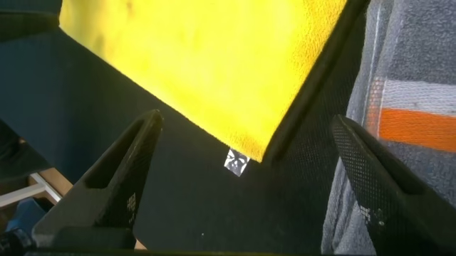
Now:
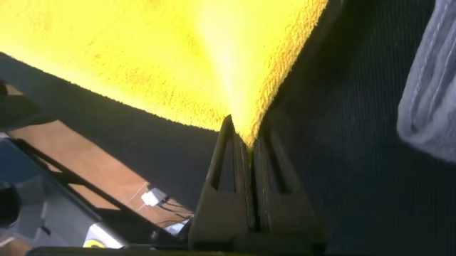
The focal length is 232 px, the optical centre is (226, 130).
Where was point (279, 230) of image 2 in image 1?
on the gripper
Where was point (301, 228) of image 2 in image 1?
on the gripper
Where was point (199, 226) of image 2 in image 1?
on the gripper
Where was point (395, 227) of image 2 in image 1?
out of view
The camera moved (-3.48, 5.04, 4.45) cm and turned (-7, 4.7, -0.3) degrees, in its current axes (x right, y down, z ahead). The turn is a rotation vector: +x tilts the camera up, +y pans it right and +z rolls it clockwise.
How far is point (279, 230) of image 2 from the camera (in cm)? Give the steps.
Match in image 1: it moves with the camera, so can't triangulate
Estimated depth ≈ 6.5 cm
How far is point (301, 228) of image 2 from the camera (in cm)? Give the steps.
Match in image 1: it moves with the camera, so can't triangulate
Estimated depth ≈ 6.5 cm
